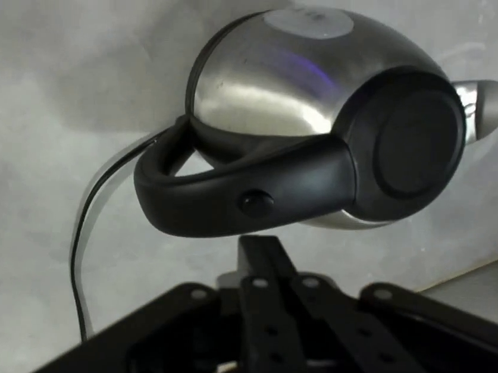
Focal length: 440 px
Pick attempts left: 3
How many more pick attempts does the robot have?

3 attempts left

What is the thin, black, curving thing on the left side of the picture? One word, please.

Cord

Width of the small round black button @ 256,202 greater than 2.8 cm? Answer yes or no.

no

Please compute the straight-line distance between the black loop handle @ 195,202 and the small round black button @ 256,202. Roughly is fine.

approx 3 cm

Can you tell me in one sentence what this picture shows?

A robot gripper points towards a silver and black electric kettle on a pale grey surface, with a thin black cord beside it.

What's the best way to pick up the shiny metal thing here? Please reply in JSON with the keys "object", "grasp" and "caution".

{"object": "kettle", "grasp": "grip the black handle", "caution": "keep it level in case there is water inside, avoid the metal body if hot, and don't snag the cord"}

